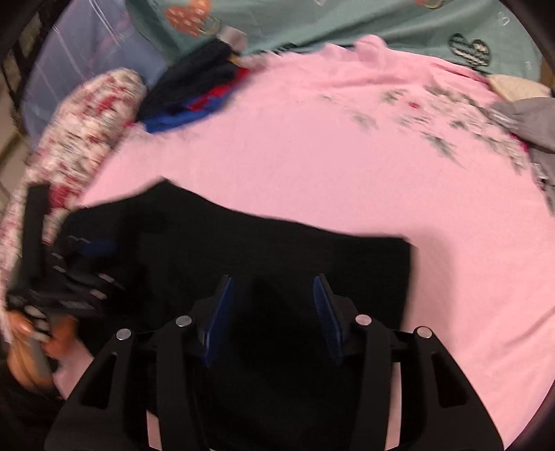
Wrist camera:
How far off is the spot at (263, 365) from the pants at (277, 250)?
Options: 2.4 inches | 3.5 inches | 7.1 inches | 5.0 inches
3.5 inches
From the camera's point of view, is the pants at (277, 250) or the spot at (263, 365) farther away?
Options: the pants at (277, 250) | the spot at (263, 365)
the pants at (277, 250)
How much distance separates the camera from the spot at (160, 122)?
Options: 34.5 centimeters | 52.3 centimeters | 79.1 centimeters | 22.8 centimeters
34.5 centimeters
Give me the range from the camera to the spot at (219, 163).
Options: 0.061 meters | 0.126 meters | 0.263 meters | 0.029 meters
0.263 meters
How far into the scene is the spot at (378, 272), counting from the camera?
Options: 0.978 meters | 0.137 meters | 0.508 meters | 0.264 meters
0.137 meters
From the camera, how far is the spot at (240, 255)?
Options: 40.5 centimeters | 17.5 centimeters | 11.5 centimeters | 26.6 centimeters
17.5 centimeters
